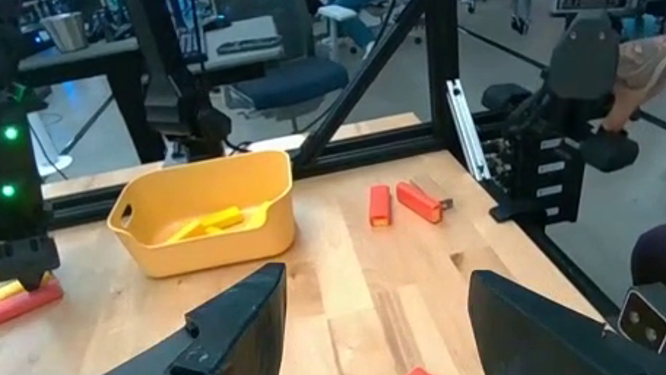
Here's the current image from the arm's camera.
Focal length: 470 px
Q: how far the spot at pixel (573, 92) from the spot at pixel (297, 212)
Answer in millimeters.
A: 354 mm
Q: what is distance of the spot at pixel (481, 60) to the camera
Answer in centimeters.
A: 377.8 cm
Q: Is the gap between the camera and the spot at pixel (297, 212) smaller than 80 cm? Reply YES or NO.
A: YES
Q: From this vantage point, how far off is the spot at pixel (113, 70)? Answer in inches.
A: 45.5 in
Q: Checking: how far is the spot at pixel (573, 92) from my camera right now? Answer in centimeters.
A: 44.8 cm
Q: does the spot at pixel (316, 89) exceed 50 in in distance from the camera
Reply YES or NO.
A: YES
